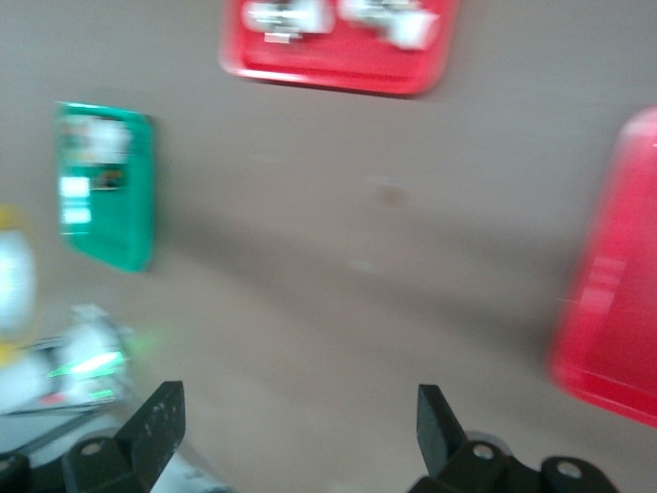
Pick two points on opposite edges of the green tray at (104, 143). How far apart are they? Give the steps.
Actual size ≈ 33.3 cm
Edge pixels: (104, 107), (104, 261)
Apparent size = 261 − 107 = 154 px
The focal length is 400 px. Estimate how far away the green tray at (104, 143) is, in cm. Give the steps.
Distance = focal length × actual size ÷ apparent size = 400 × 33.3 ÷ 154 = 86.5 cm
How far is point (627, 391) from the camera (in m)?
0.454
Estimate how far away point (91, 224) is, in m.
0.933
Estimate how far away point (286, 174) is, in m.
0.646
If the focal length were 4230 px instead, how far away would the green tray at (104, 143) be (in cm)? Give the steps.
Distance = focal length × actual size ÷ apparent size = 4230 × 33.3 ÷ 154 = 914.7 cm
